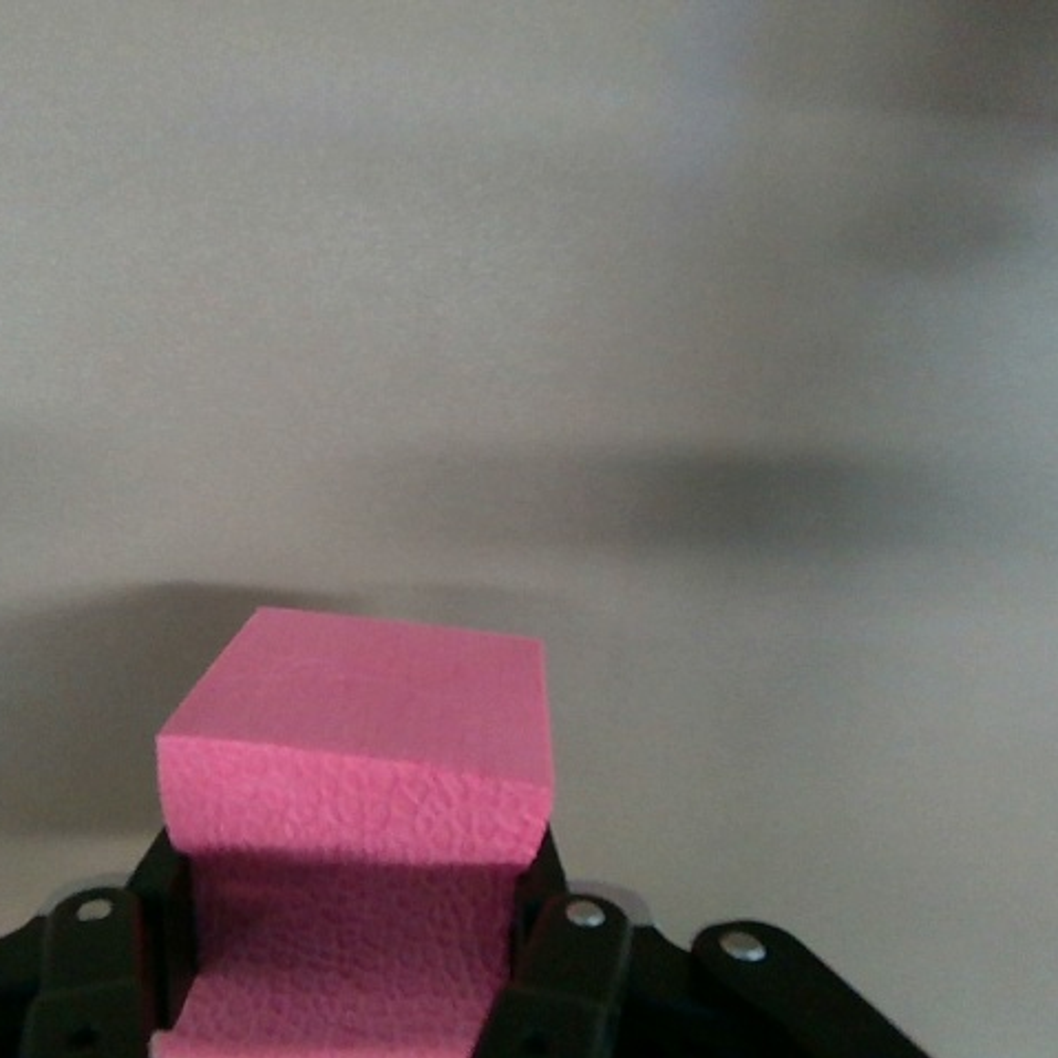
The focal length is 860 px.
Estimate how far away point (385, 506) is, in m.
0.25
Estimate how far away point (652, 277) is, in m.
0.25
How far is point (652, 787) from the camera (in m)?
0.29
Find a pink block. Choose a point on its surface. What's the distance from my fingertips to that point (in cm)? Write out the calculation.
Where the fingertips would meet: at (361, 863), depth ≈ 16.4 cm
Pink block: at (356, 763), depth ≈ 12.1 cm
Ahead = object depth − fingertip depth = 12.1 − 16.4 = -4.3 cm
Right of the fingertips ≈ 0.2 cm
Down from the fingertips ≈ -3.1 cm
Total distance = √(ahead² + right² + down²) = √((-4.3)² + 0.2² + (-3.1)²) = 5.3 cm
